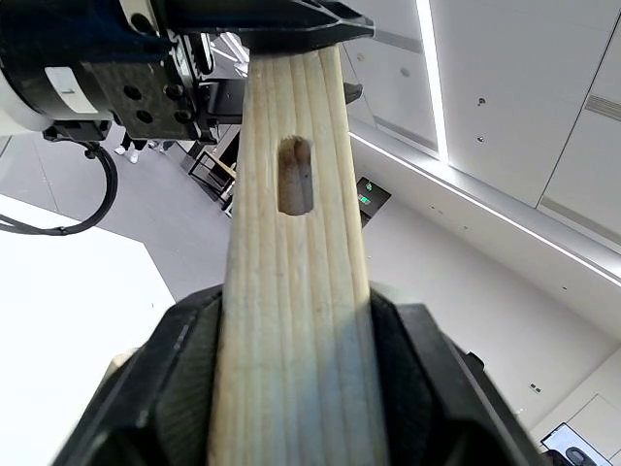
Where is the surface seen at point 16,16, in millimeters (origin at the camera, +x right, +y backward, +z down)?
(-128, -123, -106)

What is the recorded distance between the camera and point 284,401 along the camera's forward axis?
0.237ft

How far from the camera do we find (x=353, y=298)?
0.081 metres

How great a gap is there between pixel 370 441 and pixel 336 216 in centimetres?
6.1

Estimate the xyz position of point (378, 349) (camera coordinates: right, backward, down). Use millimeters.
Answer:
(19, -76, 24)

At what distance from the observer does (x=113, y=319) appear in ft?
1.736

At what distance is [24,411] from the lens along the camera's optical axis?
13.04 inches

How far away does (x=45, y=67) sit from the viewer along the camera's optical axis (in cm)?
12.9

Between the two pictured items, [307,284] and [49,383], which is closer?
[307,284]

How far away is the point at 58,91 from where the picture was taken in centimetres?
13.5

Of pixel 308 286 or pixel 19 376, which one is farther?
pixel 19 376

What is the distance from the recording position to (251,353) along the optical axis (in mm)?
77

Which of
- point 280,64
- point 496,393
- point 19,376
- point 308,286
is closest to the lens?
point 496,393

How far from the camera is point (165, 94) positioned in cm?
12.9

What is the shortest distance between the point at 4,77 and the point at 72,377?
16.17 inches

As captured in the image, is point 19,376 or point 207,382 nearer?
point 207,382

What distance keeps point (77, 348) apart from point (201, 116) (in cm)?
46.4

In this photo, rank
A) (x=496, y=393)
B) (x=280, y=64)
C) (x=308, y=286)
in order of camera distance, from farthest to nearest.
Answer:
(x=280, y=64) > (x=308, y=286) > (x=496, y=393)

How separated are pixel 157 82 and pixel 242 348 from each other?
0.119m

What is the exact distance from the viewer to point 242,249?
0.089 metres

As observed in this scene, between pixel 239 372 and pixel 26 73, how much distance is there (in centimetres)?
16.7

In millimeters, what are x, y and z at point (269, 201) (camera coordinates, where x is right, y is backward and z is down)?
(-12, -96, -18)
